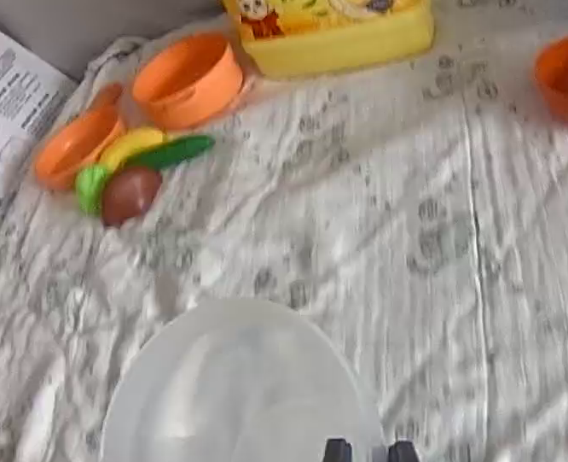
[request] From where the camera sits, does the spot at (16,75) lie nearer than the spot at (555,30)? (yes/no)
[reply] No
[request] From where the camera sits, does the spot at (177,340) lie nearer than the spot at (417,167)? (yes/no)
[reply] Yes
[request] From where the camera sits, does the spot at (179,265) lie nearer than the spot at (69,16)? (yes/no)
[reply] Yes
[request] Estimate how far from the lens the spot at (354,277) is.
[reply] Around 34.6cm.
